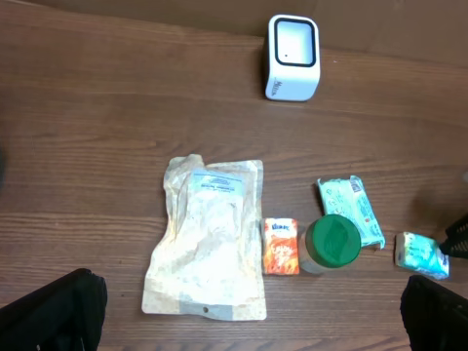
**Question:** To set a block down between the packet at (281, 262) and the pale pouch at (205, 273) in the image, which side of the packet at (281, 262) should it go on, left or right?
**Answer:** left

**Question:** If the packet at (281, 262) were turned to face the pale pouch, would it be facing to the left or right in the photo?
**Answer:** left

